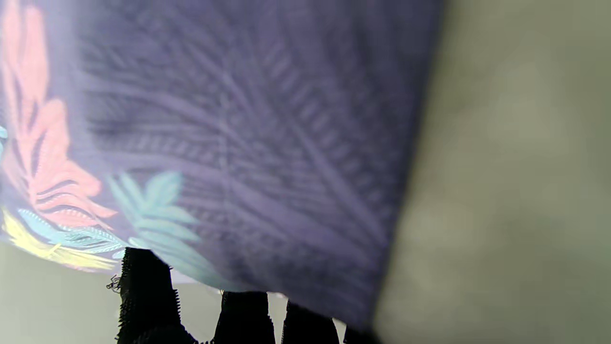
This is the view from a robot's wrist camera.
point [69, 297] depth (metres): 0.385
depth at point [106, 302] (metres): 0.391
lens-to-point [68, 293] distance (metres): 0.387
point [27, 297] depth (from camera) (metres): 0.373
point [210, 320] camera range (metres): 0.413
